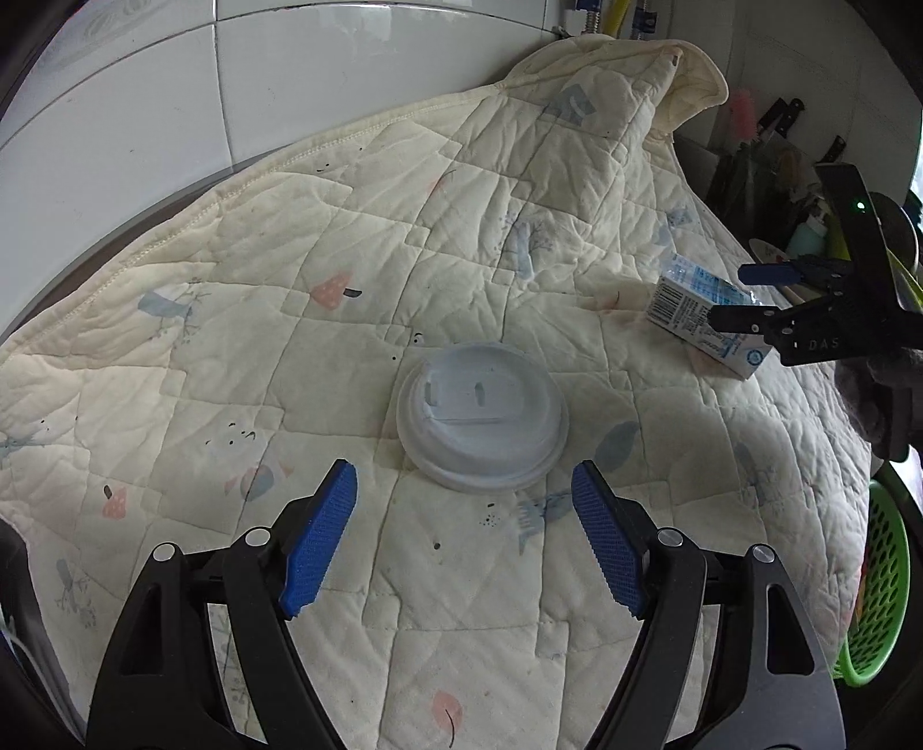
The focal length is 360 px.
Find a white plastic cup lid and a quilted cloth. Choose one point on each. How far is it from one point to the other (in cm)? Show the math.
White plastic cup lid: at (482, 417), depth ≈ 17.4 cm
Quilted cloth: at (245, 347), depth ≈ 19.4 cm
Difference across the image ≈ 15.2 cm
Depth difference = 19.4 − 17.4 = 2.0 cm
Distance = √(difference across the image² + depth difference²) = √(15.2² + 2.0²) = 15.3 cm
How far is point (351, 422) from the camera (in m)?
0.186
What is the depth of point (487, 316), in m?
0.244
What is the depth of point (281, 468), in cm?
16.3
